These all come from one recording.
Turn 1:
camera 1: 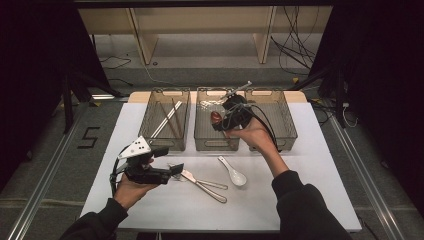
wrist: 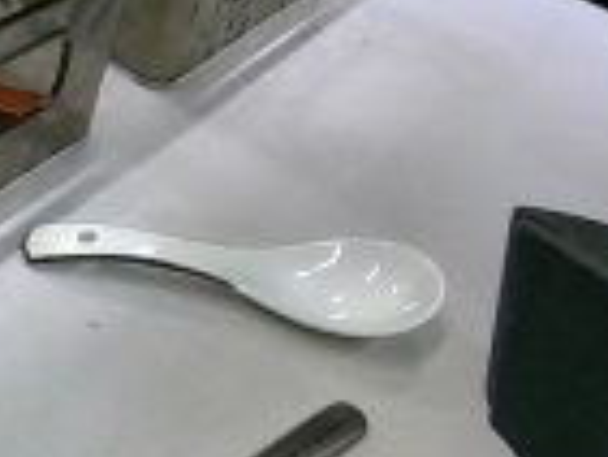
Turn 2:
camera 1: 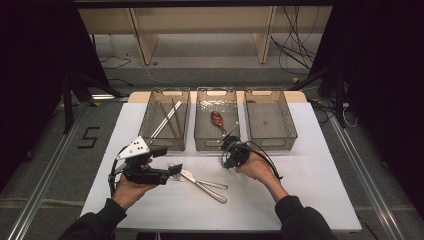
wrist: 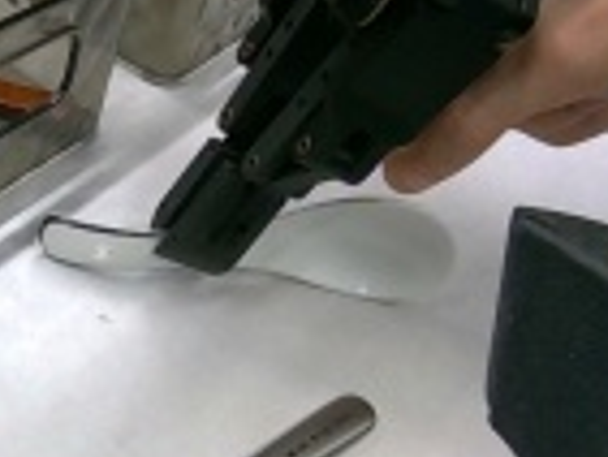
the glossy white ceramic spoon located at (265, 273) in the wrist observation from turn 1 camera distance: 12.3 inches
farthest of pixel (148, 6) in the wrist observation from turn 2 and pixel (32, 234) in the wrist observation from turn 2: pixel (148, 6) in the wrist observation from turn 2
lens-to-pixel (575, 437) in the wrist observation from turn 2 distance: 3.6 inches
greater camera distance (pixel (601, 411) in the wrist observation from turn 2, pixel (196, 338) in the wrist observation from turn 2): pixel (196, 338) in the wrist observation from turn 2
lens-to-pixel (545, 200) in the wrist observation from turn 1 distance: 16.5 inches
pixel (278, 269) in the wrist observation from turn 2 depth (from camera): 13.0 inches
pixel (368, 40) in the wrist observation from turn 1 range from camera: 18.6 inches
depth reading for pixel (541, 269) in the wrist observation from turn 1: 3.7 inches
